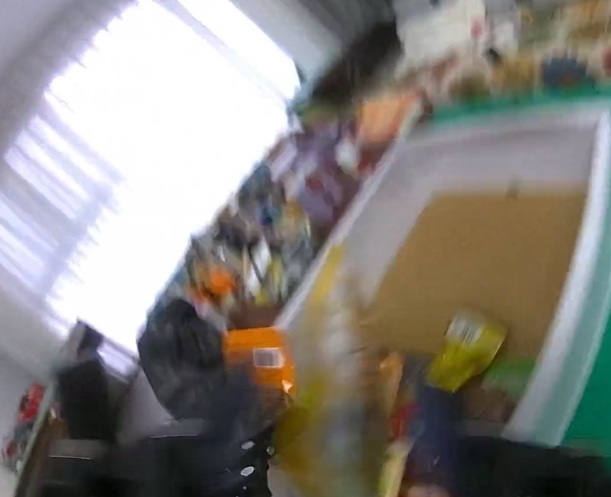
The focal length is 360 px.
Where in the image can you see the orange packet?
(262, 352)

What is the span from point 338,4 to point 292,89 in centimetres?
51.4

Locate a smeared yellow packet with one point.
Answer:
(332, 393)

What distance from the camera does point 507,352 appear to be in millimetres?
296

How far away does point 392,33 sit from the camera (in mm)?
1472

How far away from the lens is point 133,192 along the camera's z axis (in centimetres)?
163.3

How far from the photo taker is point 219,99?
5.512 ft

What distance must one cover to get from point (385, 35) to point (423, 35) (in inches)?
14.46

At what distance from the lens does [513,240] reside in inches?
14.60

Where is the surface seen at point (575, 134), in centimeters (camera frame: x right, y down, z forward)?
(28.0, -12.4, 28.3)

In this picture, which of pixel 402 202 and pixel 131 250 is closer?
pixel 402 202

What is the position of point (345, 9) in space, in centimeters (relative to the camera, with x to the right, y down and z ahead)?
(17.6, -115.7, 144.8)

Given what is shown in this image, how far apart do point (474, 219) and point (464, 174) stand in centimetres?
8.1

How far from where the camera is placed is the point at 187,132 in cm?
167.7

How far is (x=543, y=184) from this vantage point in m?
0.371

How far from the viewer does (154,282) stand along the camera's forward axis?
176.2 cm

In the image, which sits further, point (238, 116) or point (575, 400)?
point (238, 116)

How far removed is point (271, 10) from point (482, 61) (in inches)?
43.91

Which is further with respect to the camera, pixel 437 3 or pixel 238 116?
pixel 238 116
